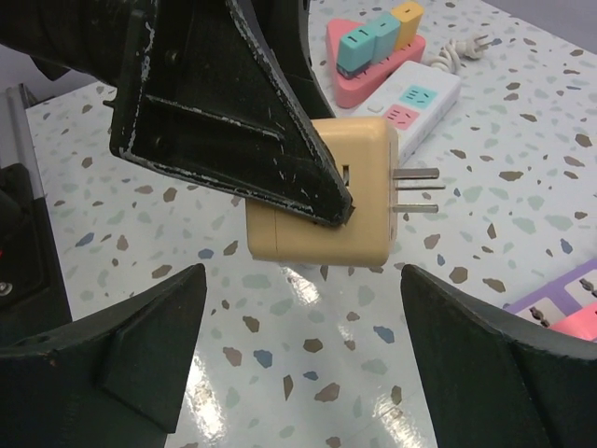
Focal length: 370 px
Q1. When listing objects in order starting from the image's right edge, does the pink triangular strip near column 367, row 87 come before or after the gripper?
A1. Before

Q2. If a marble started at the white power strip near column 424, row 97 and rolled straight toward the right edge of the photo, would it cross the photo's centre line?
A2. No

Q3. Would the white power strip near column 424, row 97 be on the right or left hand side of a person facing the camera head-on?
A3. Left

